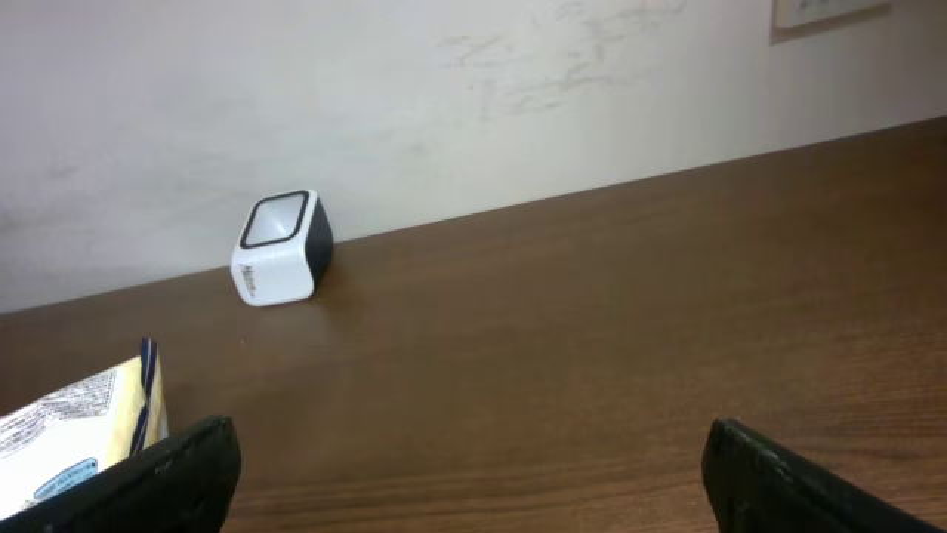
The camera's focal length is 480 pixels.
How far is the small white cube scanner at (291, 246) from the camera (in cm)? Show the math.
Actual span ≈ 11.5 cm
Edges: (233, 258), (331, 238)
Apparent span = √((331 - 233)² + (258 - 238)²) = 100 px
Distance = focal length · actual span / apparent span = 480 · 11.5 / 100 = 55.2 cm
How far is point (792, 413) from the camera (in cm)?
27.3
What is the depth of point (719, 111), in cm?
56.1
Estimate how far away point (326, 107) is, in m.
0.57
